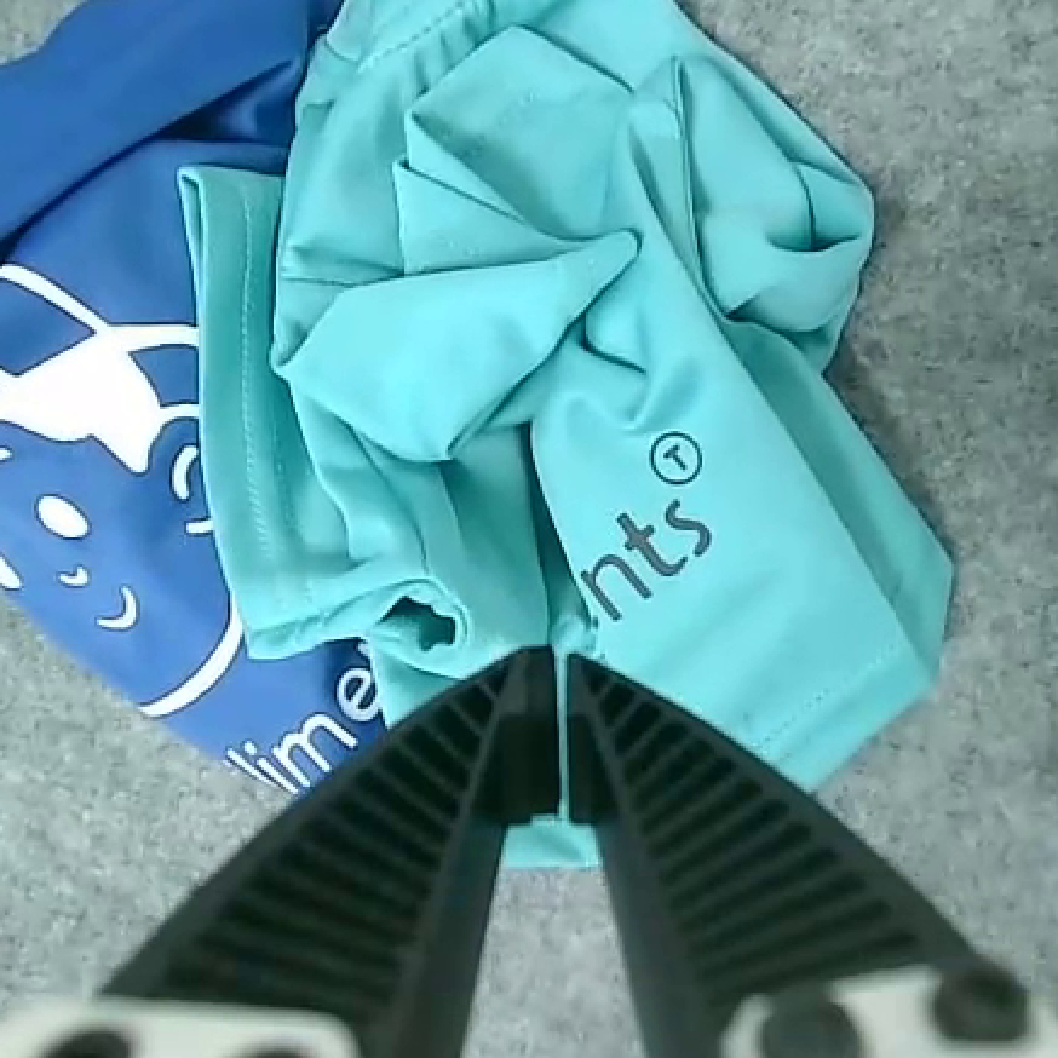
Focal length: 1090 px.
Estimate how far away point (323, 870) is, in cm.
9.1
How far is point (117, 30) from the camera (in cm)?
24.6
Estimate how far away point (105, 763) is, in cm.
29.1
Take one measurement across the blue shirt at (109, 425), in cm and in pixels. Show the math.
Real size ≈ 16.5 cm
Edges: (85, 3), (126, 699)
Size in pixels = √((126 − 85)² + (699 − 3)²) = 697 px
